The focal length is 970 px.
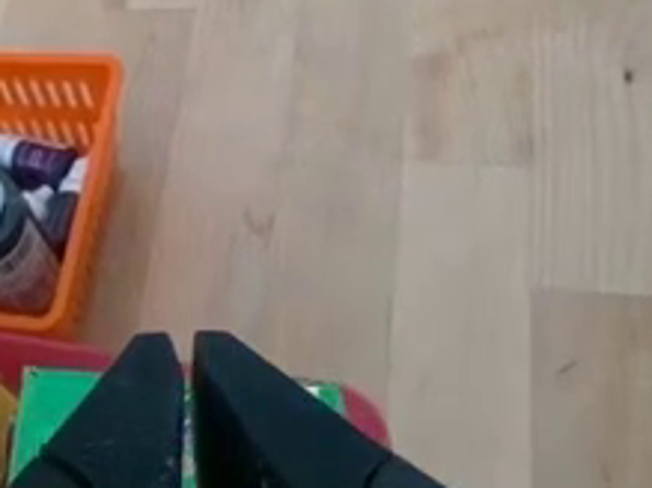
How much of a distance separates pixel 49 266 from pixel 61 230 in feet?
0.071

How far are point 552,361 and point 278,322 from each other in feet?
0.304

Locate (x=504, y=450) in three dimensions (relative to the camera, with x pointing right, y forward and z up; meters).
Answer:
(0.055, 0.342, -0.067)

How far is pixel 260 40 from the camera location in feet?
1.386

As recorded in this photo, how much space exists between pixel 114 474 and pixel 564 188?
1.085 feet

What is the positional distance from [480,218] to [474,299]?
0.032m

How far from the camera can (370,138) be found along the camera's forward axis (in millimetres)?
397

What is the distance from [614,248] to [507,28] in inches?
4.06

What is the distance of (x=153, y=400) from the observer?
85mm

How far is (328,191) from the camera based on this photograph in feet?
1.271

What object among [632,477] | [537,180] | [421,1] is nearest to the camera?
[632,477]

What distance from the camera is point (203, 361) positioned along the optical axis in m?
0.096

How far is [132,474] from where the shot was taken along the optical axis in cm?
7.0

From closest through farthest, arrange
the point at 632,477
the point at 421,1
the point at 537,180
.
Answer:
the point at 632,477, the point at 537,180, the point at 421,1

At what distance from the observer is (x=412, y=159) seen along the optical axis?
0.392 meters

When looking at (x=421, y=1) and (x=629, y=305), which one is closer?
(x=629, y=305)

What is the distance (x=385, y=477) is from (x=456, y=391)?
0.923 ft

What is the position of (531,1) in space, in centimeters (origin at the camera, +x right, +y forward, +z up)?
(8.0, 42.1, 10.0)

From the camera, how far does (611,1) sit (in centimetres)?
41.9

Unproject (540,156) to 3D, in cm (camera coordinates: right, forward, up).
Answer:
(7.6, 38.9, 3.3)

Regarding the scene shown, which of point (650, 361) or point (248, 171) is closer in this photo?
point (650, 361)

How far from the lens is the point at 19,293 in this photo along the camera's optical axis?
0.320 meters
